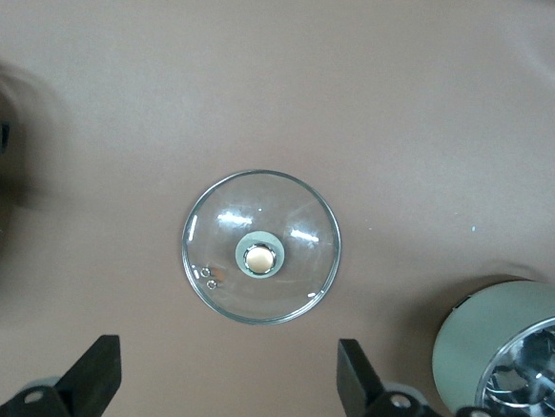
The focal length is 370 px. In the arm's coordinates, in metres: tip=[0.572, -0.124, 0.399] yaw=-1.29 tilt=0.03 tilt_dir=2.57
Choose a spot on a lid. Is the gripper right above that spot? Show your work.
Lid: pixel (261, 242)
Going straight down, the gripper lands at: (252, 233)
Gap right in the picture ≈ 0.013 m
Gap up in the picture ≈ -0.011 m
Picture right, in the arm's axes = (cos(yaw), sin(yaw)) = (cos(-1.29), sin(-1.29)) = (0.277, -0.961)
Picture up, in the arm's axes = (-sin(yaw), cos(yaw)) = (0.961, 0.277)
Move = gap right × picture right + gap up × picture up = 0.013 × (0.277, -0.961) + (-0.011) × (0.961, 0.277) = (-0.007, -0.016) m
New position = tip + move = (0.572, -0.124) + (-0.007, -0.016) = (0.565, -0.140) m
Distance to move = √((-0.007)² + (-0.016)²) = 0.017 m
Lined up (within 0.02 m)? 0.017 < 0.02, so yes
